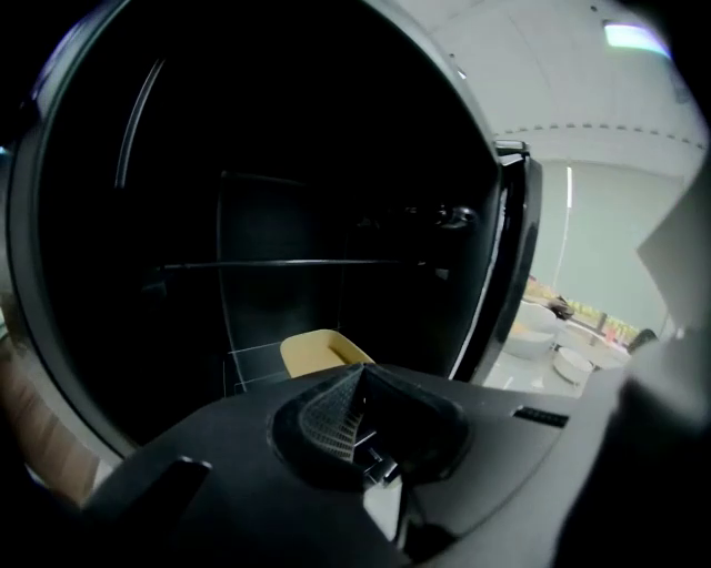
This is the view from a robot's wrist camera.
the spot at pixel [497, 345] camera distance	20.7 centimeters
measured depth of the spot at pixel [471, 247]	20.0 centimeters
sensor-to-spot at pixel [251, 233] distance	28.4 centimeters
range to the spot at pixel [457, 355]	22.6 centimeters
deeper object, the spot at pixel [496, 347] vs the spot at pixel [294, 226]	the spot at pixel [294, 226]
